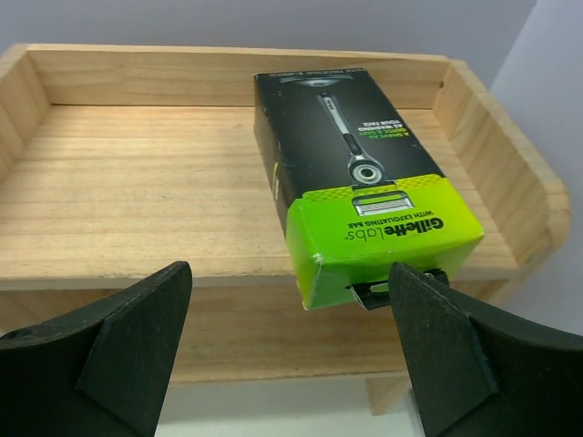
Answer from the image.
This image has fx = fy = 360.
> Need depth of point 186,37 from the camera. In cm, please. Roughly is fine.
35cm
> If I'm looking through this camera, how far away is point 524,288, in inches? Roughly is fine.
16in
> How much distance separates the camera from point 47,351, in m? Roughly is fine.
0.06m
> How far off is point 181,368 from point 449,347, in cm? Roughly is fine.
37cm
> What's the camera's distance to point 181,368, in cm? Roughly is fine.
39cm
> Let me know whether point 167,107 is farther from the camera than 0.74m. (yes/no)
no
